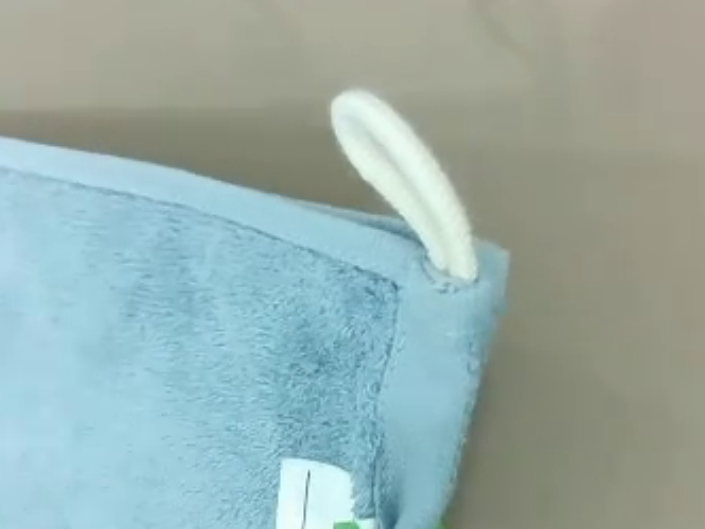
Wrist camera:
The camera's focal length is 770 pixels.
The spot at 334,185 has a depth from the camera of 19.1 cm.
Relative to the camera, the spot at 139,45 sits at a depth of 19.2 cm.
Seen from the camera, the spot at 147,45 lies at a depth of 19.1 cm.
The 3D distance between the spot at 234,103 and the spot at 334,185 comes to 3.3 cm.
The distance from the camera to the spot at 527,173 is 18.6 cm.
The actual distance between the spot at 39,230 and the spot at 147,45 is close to 5.8 cm.
